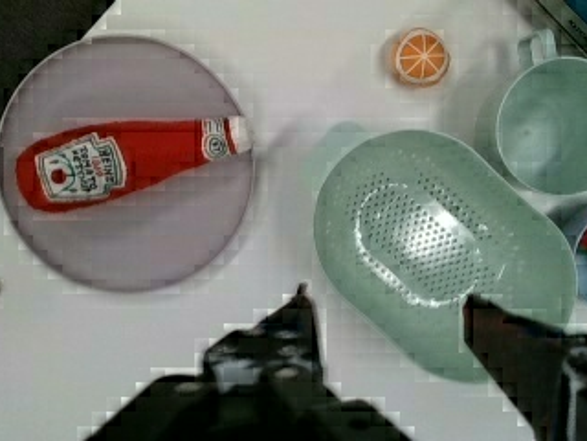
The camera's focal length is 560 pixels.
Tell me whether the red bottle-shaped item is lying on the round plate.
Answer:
yes, it is
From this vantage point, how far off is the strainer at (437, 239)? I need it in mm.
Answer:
542
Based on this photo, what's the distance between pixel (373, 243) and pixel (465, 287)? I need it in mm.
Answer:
96
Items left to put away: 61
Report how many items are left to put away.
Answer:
61 items
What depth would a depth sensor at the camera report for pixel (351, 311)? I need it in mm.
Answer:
576
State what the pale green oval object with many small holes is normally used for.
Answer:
draining or rinsing food
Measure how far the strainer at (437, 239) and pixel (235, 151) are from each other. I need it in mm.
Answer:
210
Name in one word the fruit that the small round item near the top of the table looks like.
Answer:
orange
